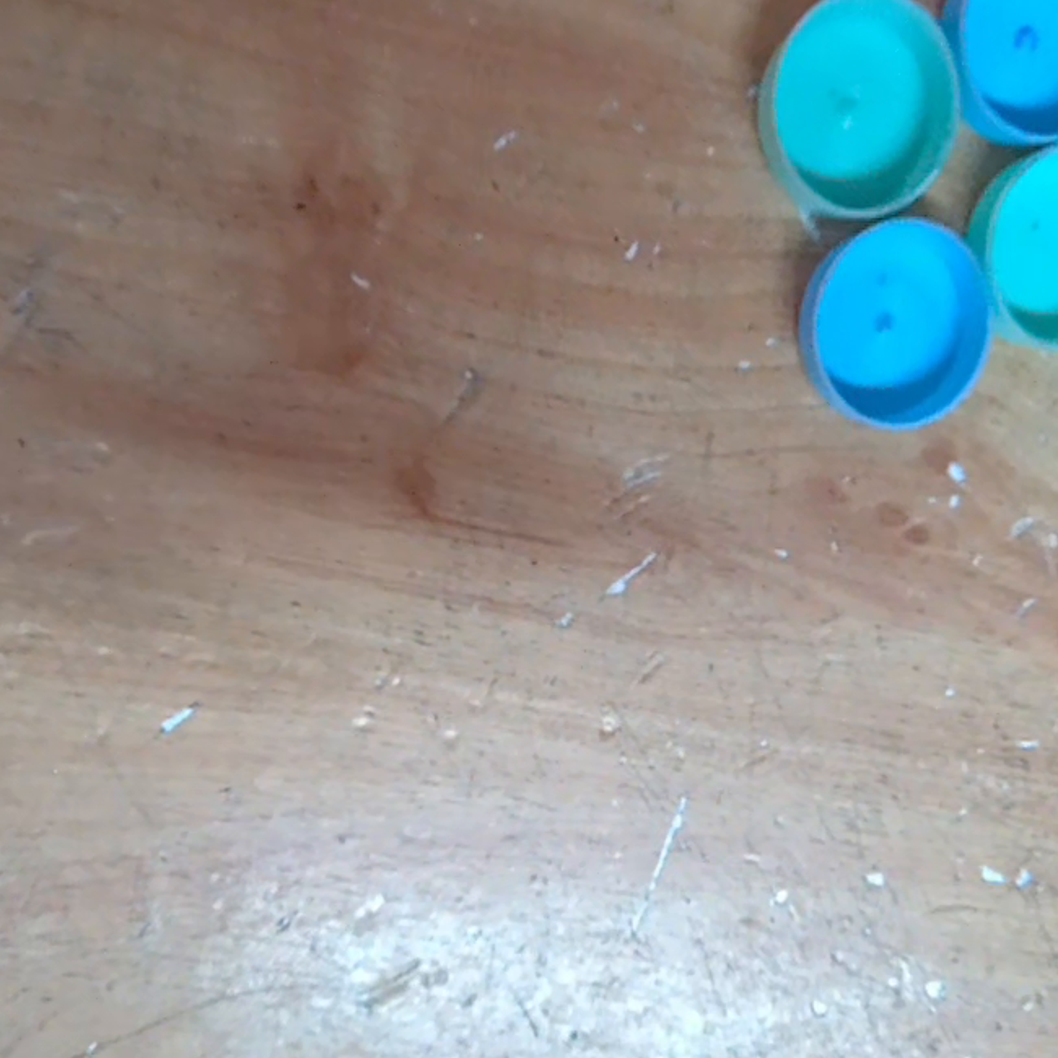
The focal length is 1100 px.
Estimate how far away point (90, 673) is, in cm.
14.9
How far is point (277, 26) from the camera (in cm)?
13.7
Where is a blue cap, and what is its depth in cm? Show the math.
Position in the image: (892, 308)
Edges: (800, 323), (987, 323)
Apparent span = 987 - 800 = 187 px
Real span ≈ 2.7 cm
Distance from the camera = focal length · real span / apparent span = 1100 · 2.7 / 187 = 15.9 cm
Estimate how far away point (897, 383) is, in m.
0.160
